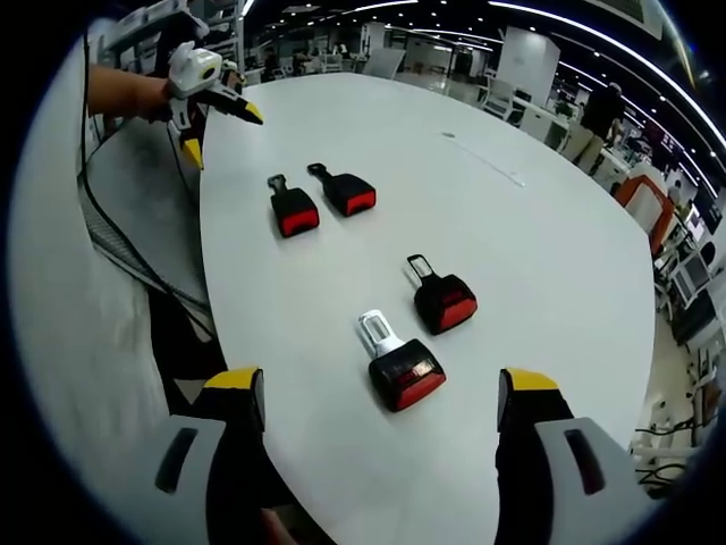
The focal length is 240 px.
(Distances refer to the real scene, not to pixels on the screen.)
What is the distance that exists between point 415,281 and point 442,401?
13.4 centimetres

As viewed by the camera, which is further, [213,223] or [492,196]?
[492,196]

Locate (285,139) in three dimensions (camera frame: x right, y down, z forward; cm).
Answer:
(-19.9, -31.9, 48.2)

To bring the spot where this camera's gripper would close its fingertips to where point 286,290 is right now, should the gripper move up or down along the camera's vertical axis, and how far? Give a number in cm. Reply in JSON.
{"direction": "up", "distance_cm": 4.4}

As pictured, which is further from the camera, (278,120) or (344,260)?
(278,120)

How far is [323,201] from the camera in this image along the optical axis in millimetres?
345

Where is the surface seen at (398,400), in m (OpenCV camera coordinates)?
(0.023, 0.097, 0.166)

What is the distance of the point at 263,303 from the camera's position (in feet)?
0.757

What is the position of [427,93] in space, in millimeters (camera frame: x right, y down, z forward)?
(283, -884, 915)

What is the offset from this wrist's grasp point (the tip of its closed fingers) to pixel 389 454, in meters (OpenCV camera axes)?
(0.012, 0.084, 0.028)

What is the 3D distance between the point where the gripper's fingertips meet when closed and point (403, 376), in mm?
58

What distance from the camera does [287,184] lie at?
1.205ft

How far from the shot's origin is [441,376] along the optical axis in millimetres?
181

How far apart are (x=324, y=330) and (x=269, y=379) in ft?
0.231

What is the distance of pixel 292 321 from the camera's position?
222 mm

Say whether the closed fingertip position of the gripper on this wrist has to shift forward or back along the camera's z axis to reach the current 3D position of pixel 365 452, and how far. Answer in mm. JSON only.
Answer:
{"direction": "forward", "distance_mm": 28}

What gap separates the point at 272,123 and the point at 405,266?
614mm

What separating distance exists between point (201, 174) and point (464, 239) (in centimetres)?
51.3

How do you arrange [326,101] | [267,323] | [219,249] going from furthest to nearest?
[326,101]
[219,249]
[267,323]

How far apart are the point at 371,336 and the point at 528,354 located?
18.1 centimetres

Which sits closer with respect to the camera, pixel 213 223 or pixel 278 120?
pixel 213 223

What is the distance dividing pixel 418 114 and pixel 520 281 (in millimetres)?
650

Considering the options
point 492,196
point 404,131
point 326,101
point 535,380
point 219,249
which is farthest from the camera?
point 326,101

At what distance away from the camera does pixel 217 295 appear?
22.8 cm

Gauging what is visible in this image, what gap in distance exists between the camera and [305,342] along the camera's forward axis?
0.692 feet

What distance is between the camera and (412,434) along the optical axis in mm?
166

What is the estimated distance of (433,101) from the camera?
0.815 meters
